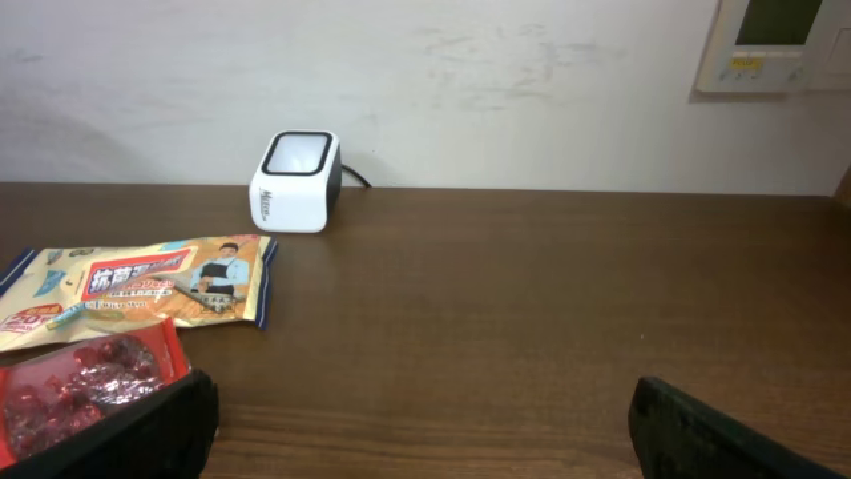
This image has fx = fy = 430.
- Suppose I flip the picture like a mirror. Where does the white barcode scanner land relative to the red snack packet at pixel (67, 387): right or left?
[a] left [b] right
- [a] left
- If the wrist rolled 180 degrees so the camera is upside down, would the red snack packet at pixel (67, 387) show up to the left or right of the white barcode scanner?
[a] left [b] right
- [b] right
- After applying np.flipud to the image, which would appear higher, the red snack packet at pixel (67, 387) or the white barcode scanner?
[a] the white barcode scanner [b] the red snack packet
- [b] the red snack packet
